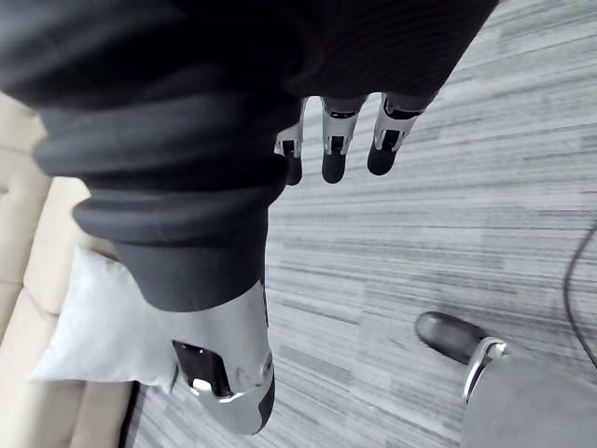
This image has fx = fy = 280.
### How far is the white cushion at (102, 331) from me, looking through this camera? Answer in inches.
34.1 inches

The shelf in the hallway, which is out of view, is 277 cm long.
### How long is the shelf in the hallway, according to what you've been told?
The shelf in the hallway is 277 cm long.

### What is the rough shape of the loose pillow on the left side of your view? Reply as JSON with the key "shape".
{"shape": "square"}

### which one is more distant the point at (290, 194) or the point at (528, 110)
the point at (290, 194)

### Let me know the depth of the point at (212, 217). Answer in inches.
2.1 inches

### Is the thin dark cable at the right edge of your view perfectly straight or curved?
Curved

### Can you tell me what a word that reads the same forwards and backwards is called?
A word that reads the same forwards and backwards is called a palindrome.

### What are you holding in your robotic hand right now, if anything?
Nothing

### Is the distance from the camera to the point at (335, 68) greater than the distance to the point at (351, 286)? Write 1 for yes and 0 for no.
0

